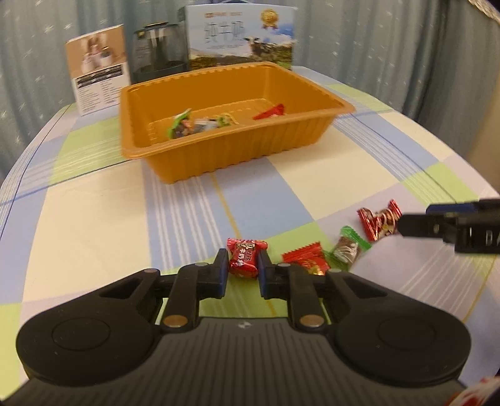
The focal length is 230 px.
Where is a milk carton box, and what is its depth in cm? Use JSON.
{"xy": [240, 41], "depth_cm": 46.2}
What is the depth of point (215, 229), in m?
0.201
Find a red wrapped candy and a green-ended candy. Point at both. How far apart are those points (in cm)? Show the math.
Red wrapped candy: pixel (245, 256), depth: about 14.8 cm
Green-ended candy: pixel (349, 245), depth: about 16.6 cm
Difference in the image plane: about 8.2 cm
Depth difference = 16.6 - 14.8 = 1.8 cm
Total distance = sqrt(difference in the image plane^2 + depth difference^2) = sqrt(8.2^2 + 1.8^2) = 8.4 cm
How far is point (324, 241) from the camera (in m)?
0.192
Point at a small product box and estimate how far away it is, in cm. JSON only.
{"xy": [98, 68], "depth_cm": 37.0}
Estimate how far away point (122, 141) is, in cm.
19.1
